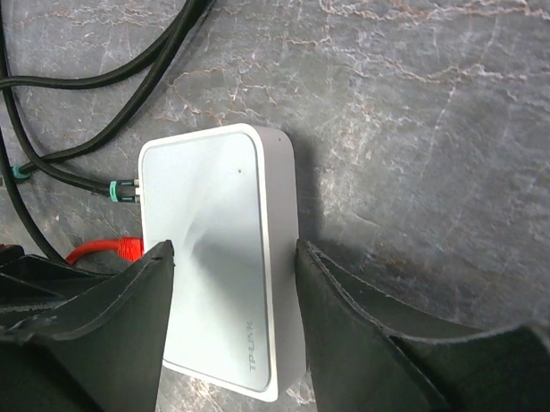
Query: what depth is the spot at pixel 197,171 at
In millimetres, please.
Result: Around 149 millimetres
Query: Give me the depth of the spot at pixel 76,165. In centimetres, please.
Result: Around 24.0 centimetres
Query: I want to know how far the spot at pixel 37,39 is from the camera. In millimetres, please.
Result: Around 256 millimetres
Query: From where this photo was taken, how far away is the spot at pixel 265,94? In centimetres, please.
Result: Around 15.9 centimetres
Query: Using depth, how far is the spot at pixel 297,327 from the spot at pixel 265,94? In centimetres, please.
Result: Around 9.4 centimetres
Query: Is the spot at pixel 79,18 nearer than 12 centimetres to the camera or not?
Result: No
